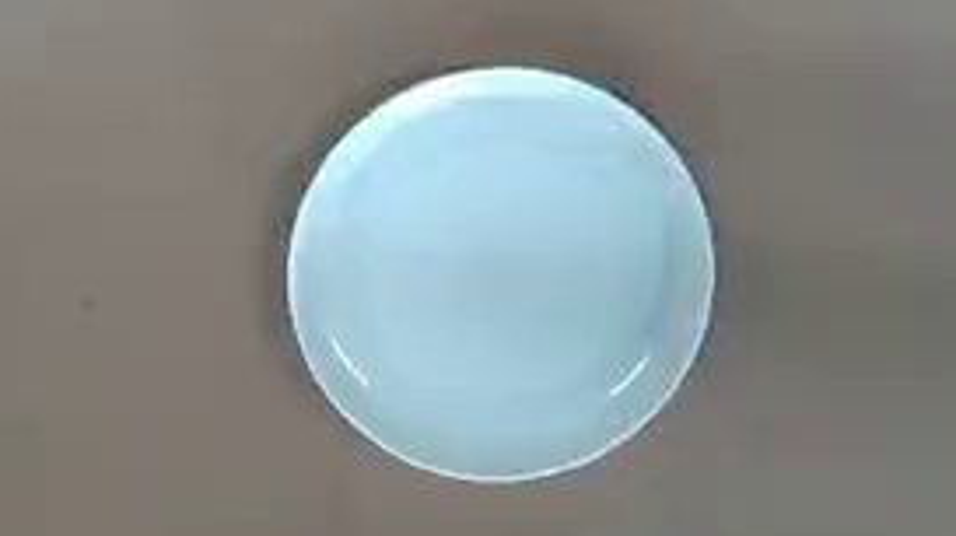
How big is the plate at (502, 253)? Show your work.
Actual span ≈ 18.5 cm
Opposite edges: (288, 275), (712, 275)
Span in the image = 712 − 288 = 424 px
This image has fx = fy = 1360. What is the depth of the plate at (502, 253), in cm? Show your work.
Depth = focal length × actual span ÷ span in the image = 1360 × 18.5 ÷ 424 = 59.3 cm
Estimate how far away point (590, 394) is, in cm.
60.8
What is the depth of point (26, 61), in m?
0.596
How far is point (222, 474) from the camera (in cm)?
62.6
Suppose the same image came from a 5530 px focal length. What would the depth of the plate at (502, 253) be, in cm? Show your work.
Depth = focal length × actual span ÷ span in the image = 5530 × 18.5 ÷ 424 = 241.3 cm
